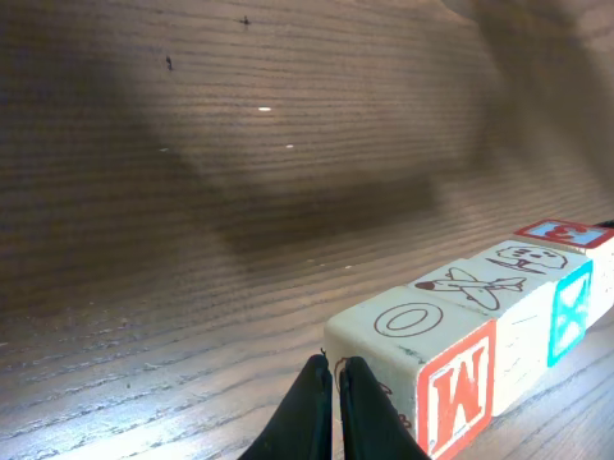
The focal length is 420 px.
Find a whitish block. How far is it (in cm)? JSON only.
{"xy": [425, 340], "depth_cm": 9.5}
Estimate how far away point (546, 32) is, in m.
0.31
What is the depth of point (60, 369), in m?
0.12
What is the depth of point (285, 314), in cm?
16.8
